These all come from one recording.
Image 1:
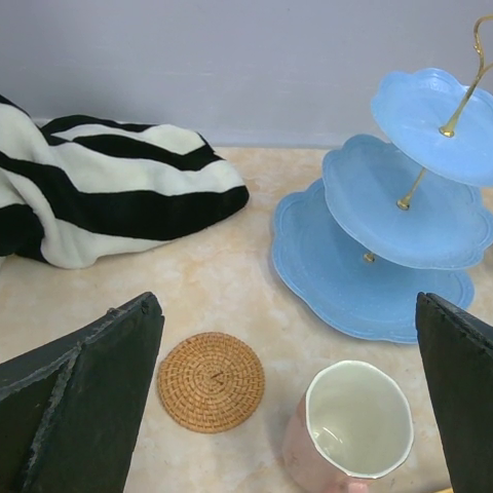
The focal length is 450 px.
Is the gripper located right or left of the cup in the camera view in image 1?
left

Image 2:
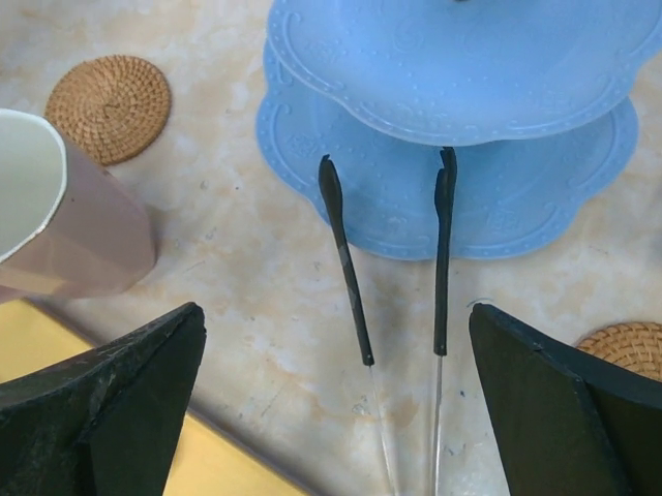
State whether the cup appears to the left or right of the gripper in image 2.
left

